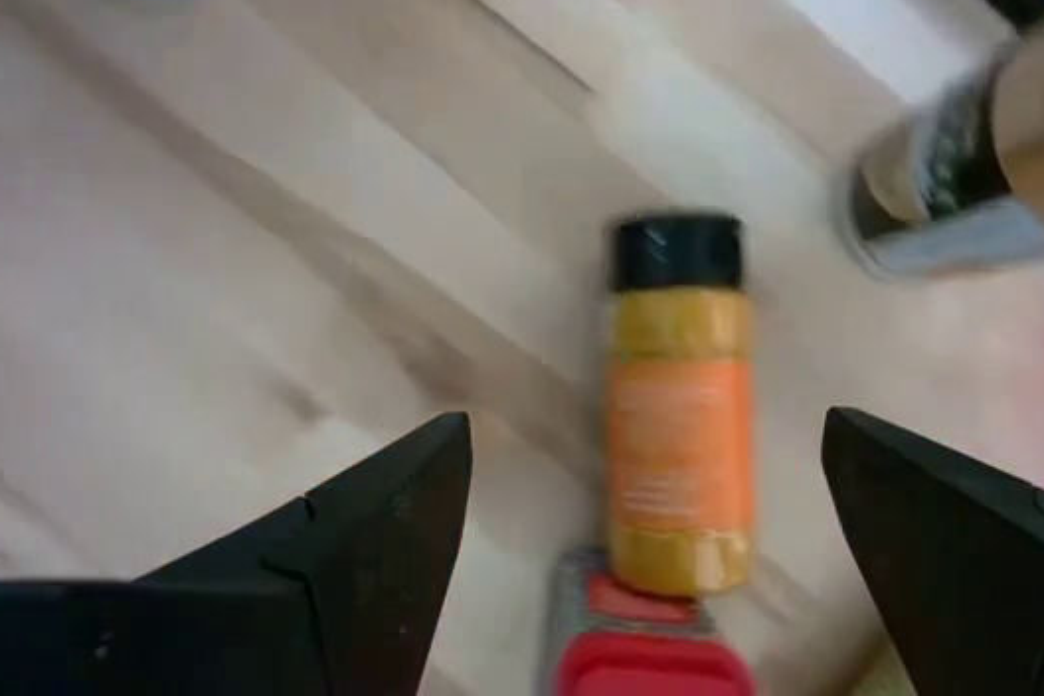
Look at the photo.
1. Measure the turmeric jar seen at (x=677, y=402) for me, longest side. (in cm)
about 10.9 centimeters
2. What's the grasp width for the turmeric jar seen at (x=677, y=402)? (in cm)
about 4.2 centimeters
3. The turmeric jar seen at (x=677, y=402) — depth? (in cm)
about 18.6 centimeters
